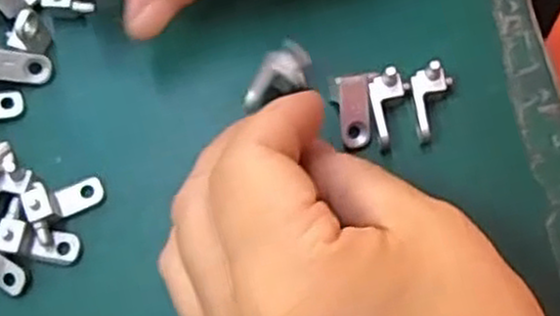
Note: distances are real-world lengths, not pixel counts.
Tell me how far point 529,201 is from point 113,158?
13.6cm

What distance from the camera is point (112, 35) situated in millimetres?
264

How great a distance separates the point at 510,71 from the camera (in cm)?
25.3

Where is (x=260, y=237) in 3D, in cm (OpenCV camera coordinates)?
(-0.4, 1.7, 16.4)

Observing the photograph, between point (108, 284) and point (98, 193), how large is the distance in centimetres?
2.9

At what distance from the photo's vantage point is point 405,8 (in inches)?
10.36

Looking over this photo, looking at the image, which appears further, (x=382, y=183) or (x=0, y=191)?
(x=0, y=191)

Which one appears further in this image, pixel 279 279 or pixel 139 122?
pixel 139 122

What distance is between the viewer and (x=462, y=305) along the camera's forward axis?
16.3 centimetres

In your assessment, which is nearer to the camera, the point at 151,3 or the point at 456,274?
the point at 456,274

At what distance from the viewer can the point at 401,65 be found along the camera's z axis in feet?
0.840

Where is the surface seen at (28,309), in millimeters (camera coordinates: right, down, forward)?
(-77, 46, 236)

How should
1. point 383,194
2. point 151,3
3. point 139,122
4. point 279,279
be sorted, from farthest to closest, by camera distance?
1. point 139,122
2. point 151,3
3. point 383,194
4. point 279,279

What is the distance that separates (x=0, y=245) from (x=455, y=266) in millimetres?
139

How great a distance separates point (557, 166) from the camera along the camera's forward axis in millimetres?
243

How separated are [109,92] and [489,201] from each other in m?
0.131

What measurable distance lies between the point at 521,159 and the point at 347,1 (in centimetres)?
8.1

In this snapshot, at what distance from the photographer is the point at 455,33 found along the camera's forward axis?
0.258 metres

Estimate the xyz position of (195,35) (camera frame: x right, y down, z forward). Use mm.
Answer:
(-29, -42, 262)

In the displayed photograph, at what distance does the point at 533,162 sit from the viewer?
24.4 centimetres

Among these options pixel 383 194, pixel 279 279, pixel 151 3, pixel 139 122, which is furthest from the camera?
pixel 139 122

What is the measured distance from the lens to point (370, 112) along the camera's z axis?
0.243 metres

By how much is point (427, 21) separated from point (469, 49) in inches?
0.71
